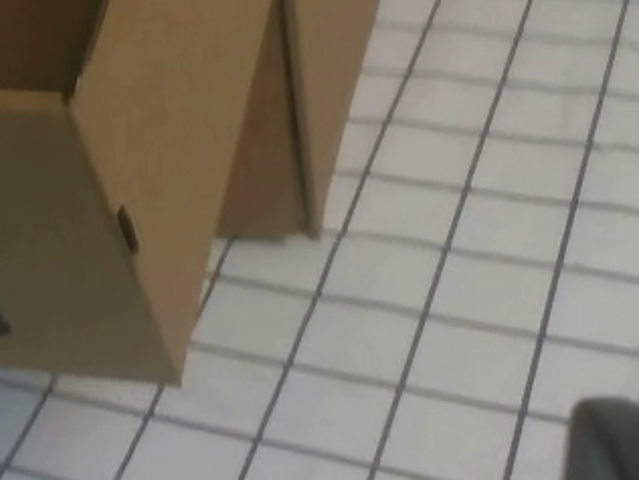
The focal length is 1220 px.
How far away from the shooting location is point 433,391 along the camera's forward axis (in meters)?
0.488

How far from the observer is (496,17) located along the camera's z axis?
0.661 m

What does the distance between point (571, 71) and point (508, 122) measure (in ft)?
0.157

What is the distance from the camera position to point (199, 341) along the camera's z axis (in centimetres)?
51.7

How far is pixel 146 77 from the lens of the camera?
296mm

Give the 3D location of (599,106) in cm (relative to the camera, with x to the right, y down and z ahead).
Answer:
(13.1, -6.3, 60.1)

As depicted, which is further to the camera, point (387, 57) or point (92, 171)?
point (387, 57)

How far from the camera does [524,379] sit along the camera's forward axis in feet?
1.604

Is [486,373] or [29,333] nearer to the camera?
[29,333]

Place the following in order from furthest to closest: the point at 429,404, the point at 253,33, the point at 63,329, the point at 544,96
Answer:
the point at 544,96 → the point at 429,404 → the point at 253,33 → the point at 63,329

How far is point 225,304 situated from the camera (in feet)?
1.739

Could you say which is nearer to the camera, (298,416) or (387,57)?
(298,416)

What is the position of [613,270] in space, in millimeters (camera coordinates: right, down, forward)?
(121, 13, 526)

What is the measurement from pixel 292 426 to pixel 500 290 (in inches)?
4.27

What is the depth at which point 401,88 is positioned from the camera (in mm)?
626

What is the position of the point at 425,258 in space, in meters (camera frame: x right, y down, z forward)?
(0.046, 0.008, 0.540)

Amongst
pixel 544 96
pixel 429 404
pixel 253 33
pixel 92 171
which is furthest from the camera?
pixel 544 96

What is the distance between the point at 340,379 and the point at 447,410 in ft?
0.145

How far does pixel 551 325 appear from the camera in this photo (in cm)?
50.8

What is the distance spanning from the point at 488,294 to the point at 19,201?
0.915 ft

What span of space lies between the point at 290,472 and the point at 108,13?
0.247m

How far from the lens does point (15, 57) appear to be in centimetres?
45.3
